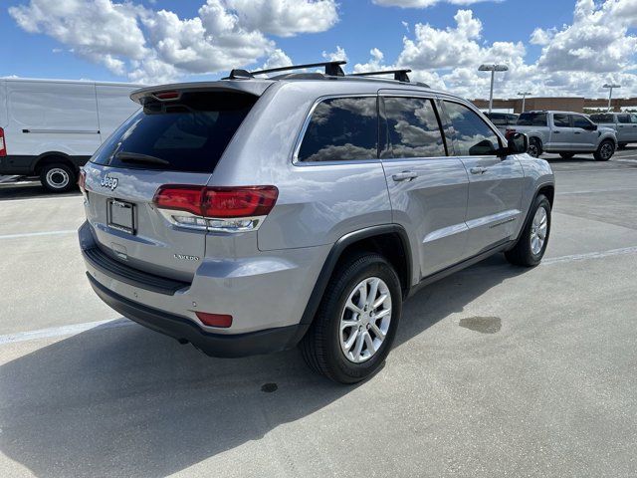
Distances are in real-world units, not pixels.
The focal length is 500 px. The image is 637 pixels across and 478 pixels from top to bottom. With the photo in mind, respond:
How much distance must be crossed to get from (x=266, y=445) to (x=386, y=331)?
3.46ft

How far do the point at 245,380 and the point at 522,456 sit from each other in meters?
1.57

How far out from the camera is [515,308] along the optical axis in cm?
416

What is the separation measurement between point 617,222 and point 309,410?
672cm

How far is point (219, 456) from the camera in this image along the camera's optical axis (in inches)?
93.2

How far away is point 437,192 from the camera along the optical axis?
133 inches

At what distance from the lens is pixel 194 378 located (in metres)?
3.06

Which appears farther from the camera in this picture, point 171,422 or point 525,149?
point 525,149

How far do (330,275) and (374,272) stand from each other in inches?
14.4

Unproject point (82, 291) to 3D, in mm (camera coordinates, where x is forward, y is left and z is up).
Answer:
(4582, 2174, -481)

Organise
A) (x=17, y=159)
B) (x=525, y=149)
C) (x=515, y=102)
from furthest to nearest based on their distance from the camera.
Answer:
1. (x=515, y=102)
2. (x=17, y=159)
3. (x=525, y=149)

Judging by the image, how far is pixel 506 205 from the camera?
14.3ft

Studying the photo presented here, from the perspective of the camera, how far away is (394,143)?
10.3 ft

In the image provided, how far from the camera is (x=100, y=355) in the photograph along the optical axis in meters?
3.37

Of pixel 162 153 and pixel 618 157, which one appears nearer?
pixel 162 153

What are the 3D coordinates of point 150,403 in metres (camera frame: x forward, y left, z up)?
(2.80, 0.94, -0.93)

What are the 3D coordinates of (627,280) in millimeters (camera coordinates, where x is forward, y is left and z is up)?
(4848, -3007, -402)

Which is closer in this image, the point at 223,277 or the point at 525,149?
the point at 223,277

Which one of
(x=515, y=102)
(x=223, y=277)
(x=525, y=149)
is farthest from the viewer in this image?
(x=515, y=102)

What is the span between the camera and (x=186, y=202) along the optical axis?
2.32 m

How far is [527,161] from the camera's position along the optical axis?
4.70 meters

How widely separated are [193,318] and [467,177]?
2317mm

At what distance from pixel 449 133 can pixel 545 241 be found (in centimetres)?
237
